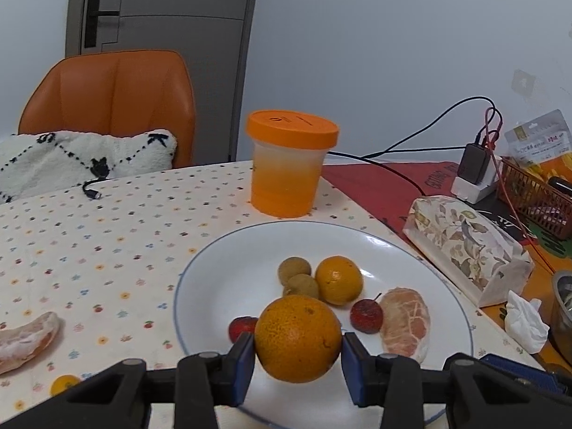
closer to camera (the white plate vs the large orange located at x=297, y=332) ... large orange
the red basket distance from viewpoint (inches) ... 21
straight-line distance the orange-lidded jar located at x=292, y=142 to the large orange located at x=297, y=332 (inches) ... 10
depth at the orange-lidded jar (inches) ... 13
